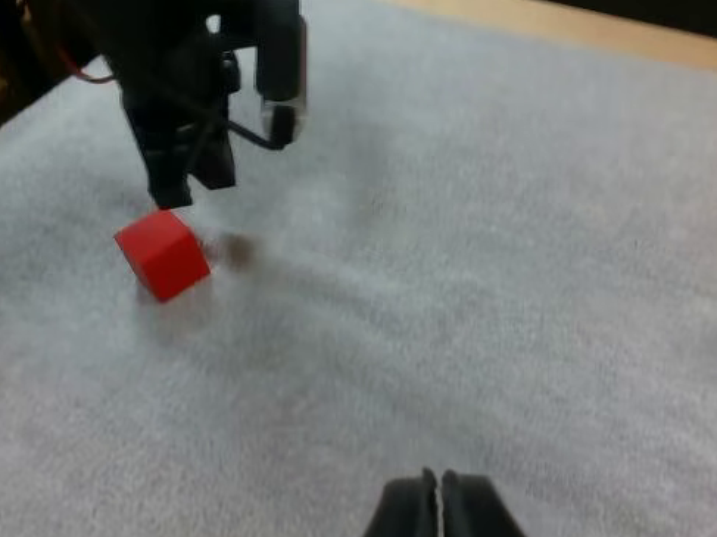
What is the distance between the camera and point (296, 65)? 48.6 centimeters.
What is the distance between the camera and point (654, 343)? 49.0 centimeters.
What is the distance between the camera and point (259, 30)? 49.8 centimeters.
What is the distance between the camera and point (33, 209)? 68.9 centimeters.
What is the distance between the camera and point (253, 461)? 49.2 centimeters.
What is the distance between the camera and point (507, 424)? 47.4 centimeters.
